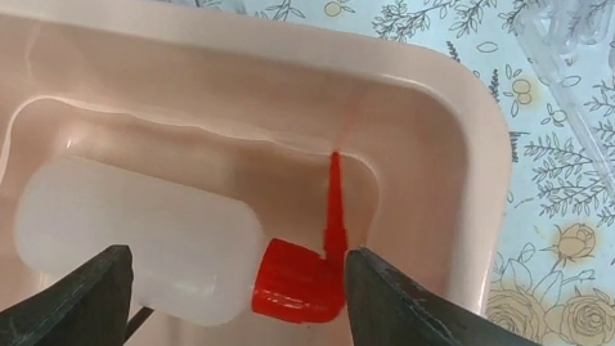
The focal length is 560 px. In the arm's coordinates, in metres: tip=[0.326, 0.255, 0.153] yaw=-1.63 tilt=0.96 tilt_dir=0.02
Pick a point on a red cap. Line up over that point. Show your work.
Red cap: pixel (297, 296)
Going straight down, the gripper lands at: (264, 253)
Error right in the picture ≈ 0.014 m
Error up in the picture ≈ -0.018 m
Picture right, in the arm's axes = (cos(yaw), sin(yaw)) = (cos(-1.63), sin(-1.63)) = (-0.059, -0.998)
Picture up, in the arm's axes = (-sin(yaw), cos(yaw)) = (0.998, -0.059)
Move = error right × picture right + error up × picture up = 0.014 × (-0.059, -0.998) + (-0.018) × (0.998, -0.059) = (-0.019, -0.013) m
New position = tip + move = (0.326, 0.255) + (-0.019, -0.013) = (0.307, 0.242) m
Distance to move = √((-0.019)² + (-0.013)²) = 0.023 m
Lined up already (within 0.02 m)? 0.023 ≥ 0.02, so no
